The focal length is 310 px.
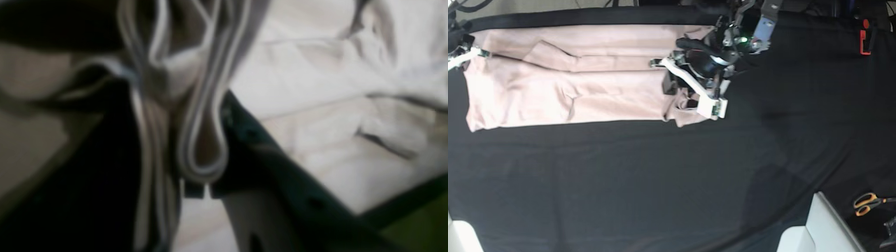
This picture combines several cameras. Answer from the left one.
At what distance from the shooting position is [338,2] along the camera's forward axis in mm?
214

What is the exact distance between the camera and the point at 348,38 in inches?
8.65

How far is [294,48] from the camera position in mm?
195

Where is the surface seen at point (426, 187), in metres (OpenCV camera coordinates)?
(0.167, 0.050, 0.290)

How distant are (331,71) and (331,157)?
5.7cm

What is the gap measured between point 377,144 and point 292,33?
11.4cm

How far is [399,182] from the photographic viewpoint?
268 mm

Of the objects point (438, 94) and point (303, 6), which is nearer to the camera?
point (303, 6)

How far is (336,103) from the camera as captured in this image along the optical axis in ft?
0.717

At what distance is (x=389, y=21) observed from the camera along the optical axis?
23.7 cm

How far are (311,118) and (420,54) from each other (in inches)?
4.87

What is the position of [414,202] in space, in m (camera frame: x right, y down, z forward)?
(0.153, 0.061, 0.281)

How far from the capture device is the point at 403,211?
0.272 metres

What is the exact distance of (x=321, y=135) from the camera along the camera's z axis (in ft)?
0.696

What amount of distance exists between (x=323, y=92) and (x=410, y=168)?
124 mm

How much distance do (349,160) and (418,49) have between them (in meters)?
0.110

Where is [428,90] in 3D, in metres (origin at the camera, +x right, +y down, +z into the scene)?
(0.160, -0.029, 0.267)

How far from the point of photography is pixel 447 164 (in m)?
0.307

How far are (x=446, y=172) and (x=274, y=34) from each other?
0.734ft
